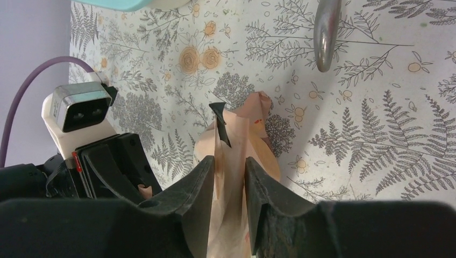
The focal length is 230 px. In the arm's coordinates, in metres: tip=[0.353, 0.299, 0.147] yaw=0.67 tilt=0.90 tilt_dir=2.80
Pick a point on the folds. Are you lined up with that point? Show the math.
Folds: pixel (236, 134)
Spot straight below the gripper: (299, 132)
Offset right in the image ≈ 0.018 m, ignoring height (the point only appears left of the landing spot because of the viewpoint)
Offset up in the image ≈ 0.021 m
Image right, in the arm's axes = (cos(yaw), sin(yaw)) = (cos(0.67), sin(0.67)) = (0.784, 0.621)
Image up, in the arm's axes = (-sin(yaw), cos(yaw)) = (-0.621, 0.784)
Move = offset right × image right + offset up × image up = 0.018 × (0.784, 0.621) + 0.021 × (-0.621, 0.784) = (0.001, 0.028) m
Target = tip + move = (0.353, 0.299) + (0.001, 0.028) = (0.354, 0.327) m
Length of the move = √(0.001² + 0.028²) = 0.028 m
Lined up (within 0.02 m)? 0.028 ≥ 0.02, so no
